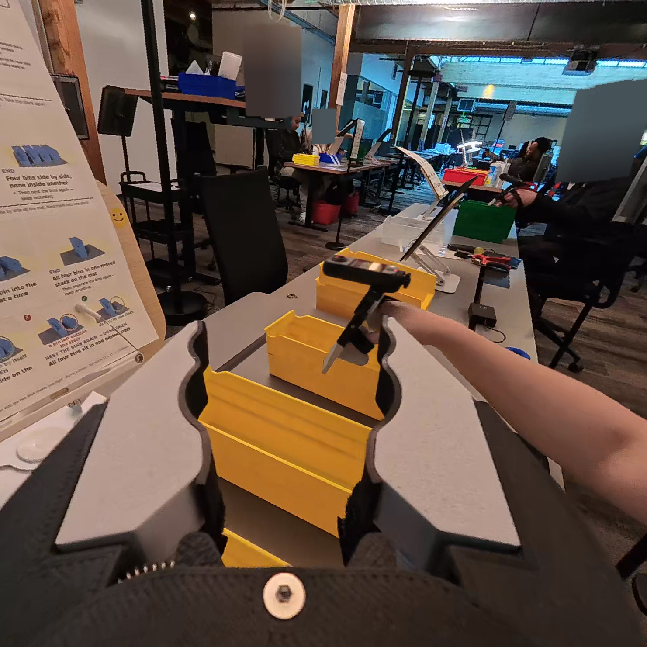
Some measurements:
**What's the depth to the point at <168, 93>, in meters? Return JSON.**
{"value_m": 2.203}

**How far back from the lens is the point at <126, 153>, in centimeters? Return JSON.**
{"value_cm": 271.0}

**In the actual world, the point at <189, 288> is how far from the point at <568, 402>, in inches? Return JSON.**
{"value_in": 103.0}

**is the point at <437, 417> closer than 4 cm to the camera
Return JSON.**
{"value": false}

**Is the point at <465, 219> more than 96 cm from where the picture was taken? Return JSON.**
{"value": true}

